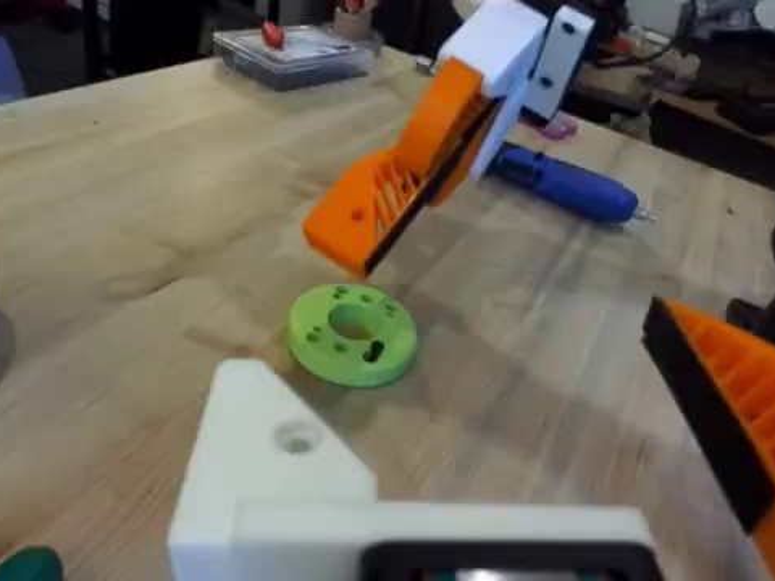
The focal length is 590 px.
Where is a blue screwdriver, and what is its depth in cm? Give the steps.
Pixel: (565, 184)
Endpoints: (565, 209), (582, 168)
Apparent size = √((582 − 565)² + (209 − 168)²) = 44 px
True size ≈ 4.5 cm
Distance = focal length × true size ÷ apparent size = 590 × 4.5 ÷ 44 = 60.3 cm
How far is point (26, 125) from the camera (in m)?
0.564
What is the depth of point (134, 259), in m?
0.437
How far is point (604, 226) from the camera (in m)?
0.639
